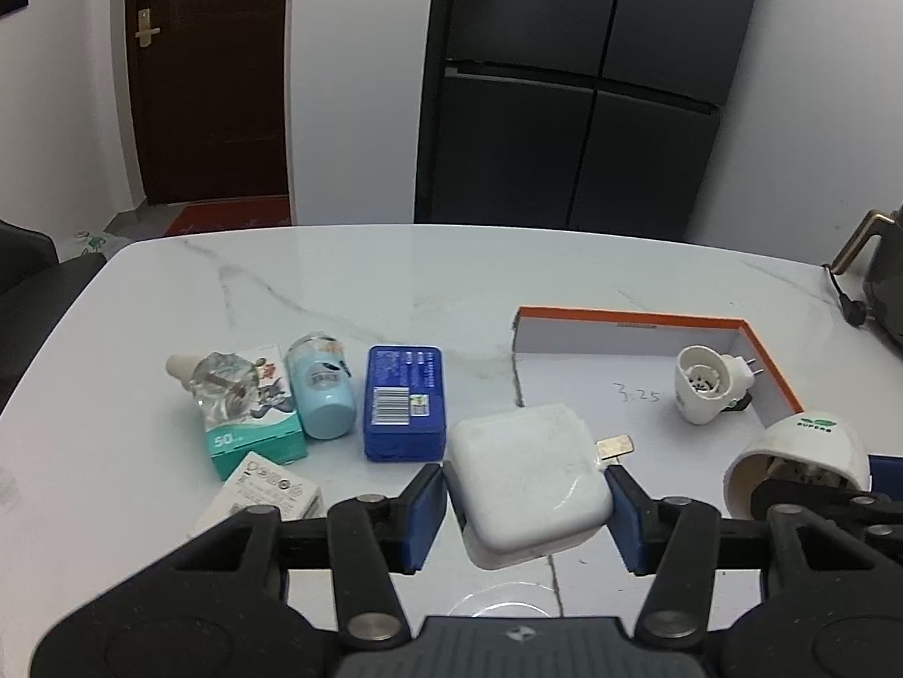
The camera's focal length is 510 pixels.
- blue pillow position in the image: not in this picture
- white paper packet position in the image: (267, 492)
